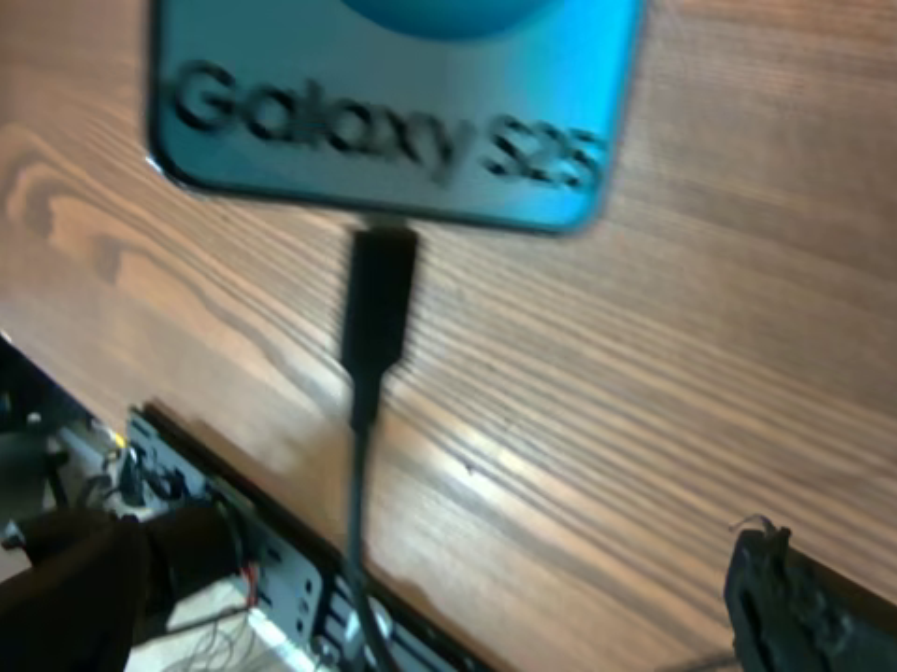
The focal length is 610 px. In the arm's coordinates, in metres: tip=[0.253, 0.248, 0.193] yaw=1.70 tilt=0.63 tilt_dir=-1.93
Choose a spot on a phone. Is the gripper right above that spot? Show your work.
Phone: pixel (413, 109)
Where the gripper would land: (694, 359)
Offset right in the picture ≈ -0.003 m
Offset up in the picture ≈ 0.068 m
Picture right, in the arm's axes = (cos(yaw), sin(yaw)) = (cos(1.70), sin(1.70)) = (-0.129, 0.992)
Picture up, in the arm's axes = (-sin(yaw), cos(yaw)) = (-0.992, -0.129)
Move = offset right × picture right + offset up × picture up = -0.003 × (-0.129, 0.992) + 0.068 × (-0.992, -0.129) = (-0.067, -0.012) m
Goal = tip + move = (0.253, 0.248) + (-0.067, -0.012) = (0.186, 0.236) m
Distance to move = √((-0.067)² + (-0.012)²) = 0.068 m
Lined up (within 0.02 m)? 0.068 ≥ 0.02, so no
